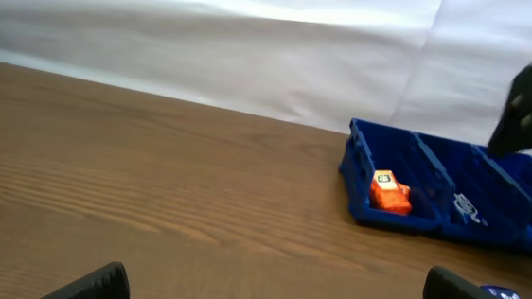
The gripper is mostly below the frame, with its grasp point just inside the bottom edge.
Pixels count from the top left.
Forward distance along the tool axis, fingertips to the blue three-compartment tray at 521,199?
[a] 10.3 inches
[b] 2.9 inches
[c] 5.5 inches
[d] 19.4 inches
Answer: a
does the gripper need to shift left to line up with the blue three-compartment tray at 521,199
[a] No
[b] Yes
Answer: a
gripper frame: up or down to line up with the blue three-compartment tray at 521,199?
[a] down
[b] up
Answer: a
